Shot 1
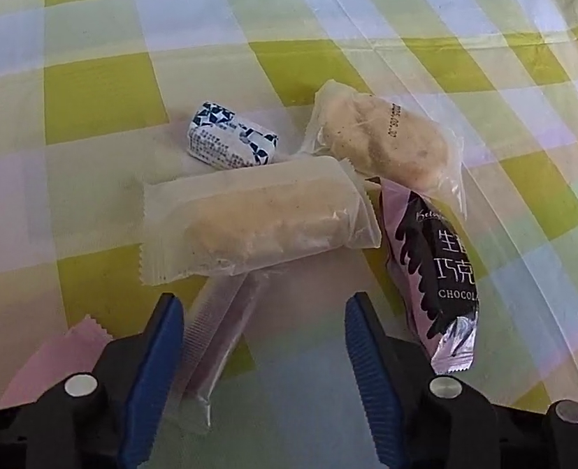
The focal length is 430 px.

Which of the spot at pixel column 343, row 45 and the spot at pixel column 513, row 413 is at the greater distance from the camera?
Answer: the spot at pixel column 343, row 45
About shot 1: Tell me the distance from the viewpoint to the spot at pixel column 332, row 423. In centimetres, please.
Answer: roughly 13.3 cm
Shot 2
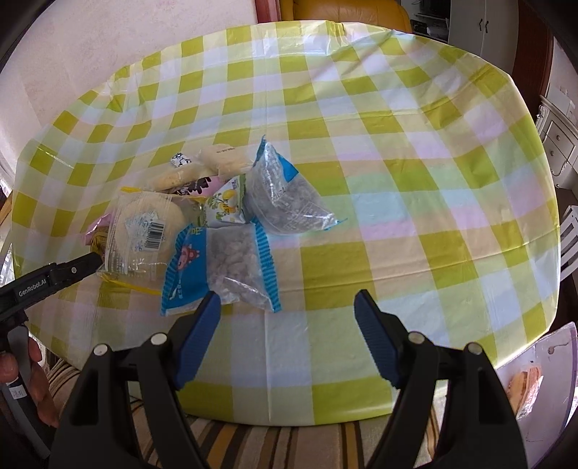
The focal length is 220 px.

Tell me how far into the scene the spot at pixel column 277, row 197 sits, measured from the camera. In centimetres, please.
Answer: roughly 15.5 cm
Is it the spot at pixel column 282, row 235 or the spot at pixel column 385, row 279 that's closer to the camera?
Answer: the spot at pixel column 385, row 279
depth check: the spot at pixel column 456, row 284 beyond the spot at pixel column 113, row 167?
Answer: no
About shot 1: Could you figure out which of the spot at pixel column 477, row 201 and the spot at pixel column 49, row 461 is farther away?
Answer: the spot at pixel column 477, row 201
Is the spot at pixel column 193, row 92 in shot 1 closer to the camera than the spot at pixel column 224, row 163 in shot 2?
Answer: yes
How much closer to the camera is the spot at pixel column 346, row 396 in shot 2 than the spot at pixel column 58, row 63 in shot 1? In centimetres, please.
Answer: 6.1 cm
